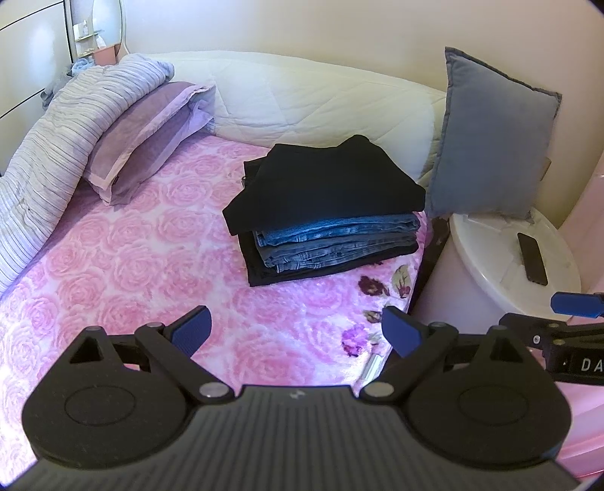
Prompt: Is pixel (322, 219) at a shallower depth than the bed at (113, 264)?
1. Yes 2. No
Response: 1

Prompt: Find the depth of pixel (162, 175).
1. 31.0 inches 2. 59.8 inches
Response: 1

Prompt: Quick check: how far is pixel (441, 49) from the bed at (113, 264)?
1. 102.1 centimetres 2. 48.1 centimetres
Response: 1

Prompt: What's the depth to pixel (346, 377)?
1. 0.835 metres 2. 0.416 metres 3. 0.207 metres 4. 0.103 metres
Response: 2

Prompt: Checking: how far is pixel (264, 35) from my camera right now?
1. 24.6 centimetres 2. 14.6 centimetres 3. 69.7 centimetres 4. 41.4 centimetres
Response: 3

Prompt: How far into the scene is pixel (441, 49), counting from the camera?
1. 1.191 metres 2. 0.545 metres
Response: 2

